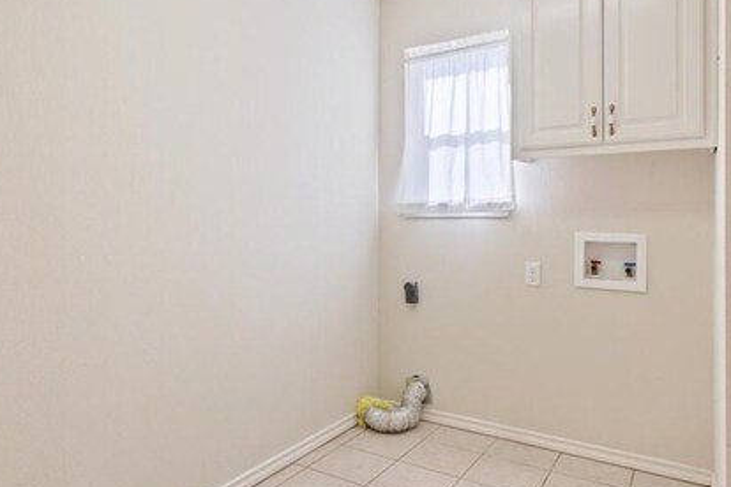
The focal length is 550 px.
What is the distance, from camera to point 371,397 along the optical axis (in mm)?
3271

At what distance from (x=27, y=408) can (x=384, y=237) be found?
7.15ft

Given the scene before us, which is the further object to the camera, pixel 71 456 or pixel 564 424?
pixel 564 424

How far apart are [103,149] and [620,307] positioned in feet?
7.76

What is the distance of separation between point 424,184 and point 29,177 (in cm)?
214

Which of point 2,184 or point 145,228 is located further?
point 145,228

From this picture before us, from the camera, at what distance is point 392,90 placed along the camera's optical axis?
10.9 feet

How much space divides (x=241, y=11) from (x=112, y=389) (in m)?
1.61

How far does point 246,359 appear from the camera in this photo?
2.41 metres

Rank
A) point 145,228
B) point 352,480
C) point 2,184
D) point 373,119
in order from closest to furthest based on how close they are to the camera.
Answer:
point 2,184 < point 145,228 < point 352,480 < point 373,119

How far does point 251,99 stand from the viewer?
7.83ft

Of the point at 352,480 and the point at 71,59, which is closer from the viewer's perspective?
the point at 71,59

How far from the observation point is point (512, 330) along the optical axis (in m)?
3.01

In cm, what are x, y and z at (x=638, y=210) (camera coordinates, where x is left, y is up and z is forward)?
(-124, 16, 268)

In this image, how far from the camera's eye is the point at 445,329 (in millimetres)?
3189

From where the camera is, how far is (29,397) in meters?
1.59

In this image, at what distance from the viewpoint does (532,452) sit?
2.89 m

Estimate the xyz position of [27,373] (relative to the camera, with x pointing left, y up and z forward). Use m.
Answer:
(1.01, -0.39, 1.58)

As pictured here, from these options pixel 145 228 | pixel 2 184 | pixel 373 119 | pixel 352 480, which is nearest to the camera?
pixel 2 184

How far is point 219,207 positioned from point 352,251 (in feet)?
3.51

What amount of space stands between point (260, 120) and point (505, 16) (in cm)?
145

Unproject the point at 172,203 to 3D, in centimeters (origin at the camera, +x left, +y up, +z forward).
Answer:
(74, 15, 202)

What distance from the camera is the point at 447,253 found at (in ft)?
10.4
